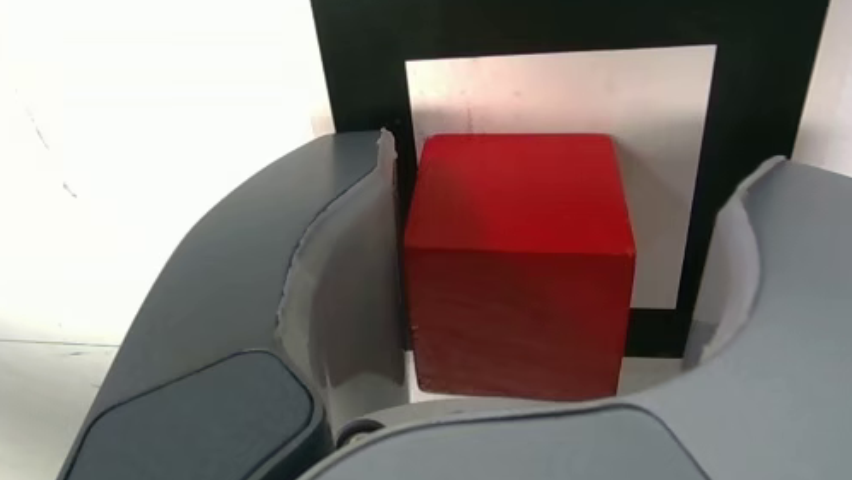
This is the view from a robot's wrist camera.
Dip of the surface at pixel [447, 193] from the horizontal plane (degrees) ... 87
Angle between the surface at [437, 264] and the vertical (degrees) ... 84
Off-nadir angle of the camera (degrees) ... 39
